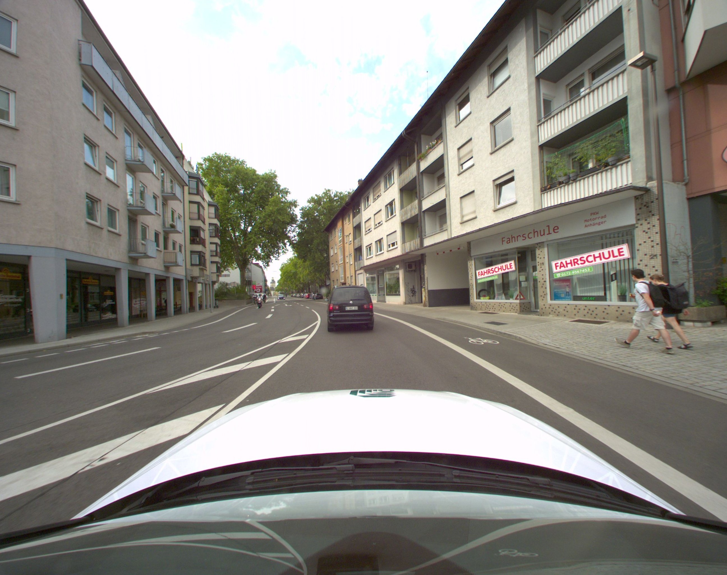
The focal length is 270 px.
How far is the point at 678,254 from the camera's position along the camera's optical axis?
744 centimetres

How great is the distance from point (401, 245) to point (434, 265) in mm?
4220

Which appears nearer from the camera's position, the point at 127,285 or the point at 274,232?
the point at 127,285

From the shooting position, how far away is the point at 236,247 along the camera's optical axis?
183 feet

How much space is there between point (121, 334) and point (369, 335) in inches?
492

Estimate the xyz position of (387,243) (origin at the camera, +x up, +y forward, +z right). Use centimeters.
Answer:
(393, 2576, 179)

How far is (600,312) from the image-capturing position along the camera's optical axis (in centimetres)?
914

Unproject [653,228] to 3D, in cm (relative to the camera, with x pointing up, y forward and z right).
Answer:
(160, 773, 811)

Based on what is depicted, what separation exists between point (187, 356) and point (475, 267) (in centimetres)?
1333

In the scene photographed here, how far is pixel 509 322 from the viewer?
10267 mm

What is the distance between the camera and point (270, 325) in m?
13.3

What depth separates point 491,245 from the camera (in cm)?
1344

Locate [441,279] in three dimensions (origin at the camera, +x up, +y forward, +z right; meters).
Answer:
(0.43, 19.57, 5.28)

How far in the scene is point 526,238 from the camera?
1154 cm

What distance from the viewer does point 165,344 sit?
30.3 ft

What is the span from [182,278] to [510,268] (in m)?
28.0

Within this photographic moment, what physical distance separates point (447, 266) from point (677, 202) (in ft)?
40.5

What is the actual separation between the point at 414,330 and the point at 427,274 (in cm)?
974

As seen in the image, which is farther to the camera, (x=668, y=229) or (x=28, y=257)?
(x=28, y=257)

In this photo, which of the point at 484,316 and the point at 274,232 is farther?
the point at 274,232

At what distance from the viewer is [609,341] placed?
661 cm

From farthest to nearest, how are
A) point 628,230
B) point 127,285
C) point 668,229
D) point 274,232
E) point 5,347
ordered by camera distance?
point 274,232, point 127,285, point 5,347, point 628,230, point 668,229

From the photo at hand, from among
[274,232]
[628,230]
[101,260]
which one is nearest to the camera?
[628,230]
